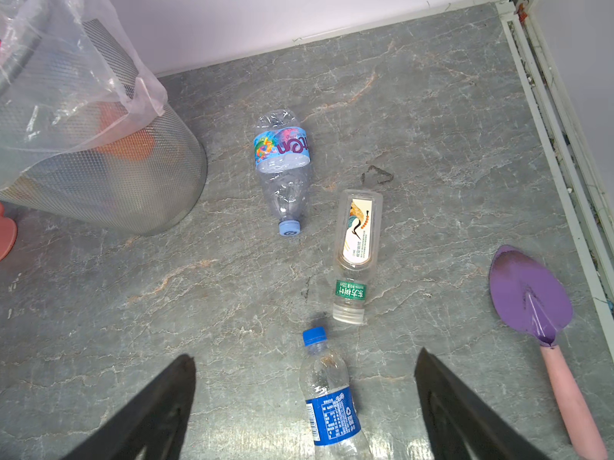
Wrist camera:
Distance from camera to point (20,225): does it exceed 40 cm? Yes.
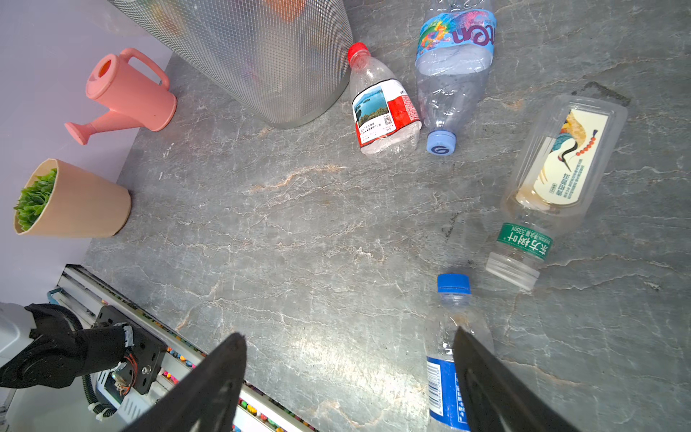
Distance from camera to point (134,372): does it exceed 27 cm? Yes.
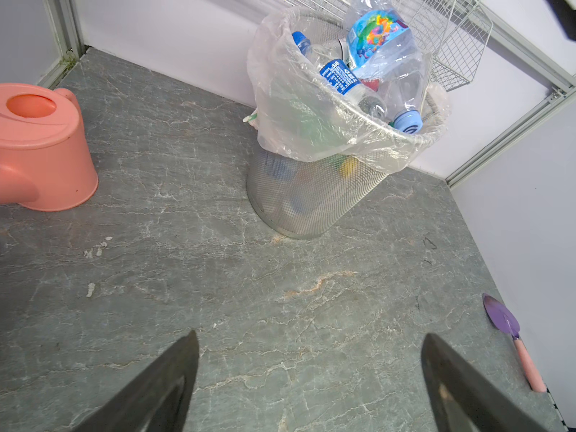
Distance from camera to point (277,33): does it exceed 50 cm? No.
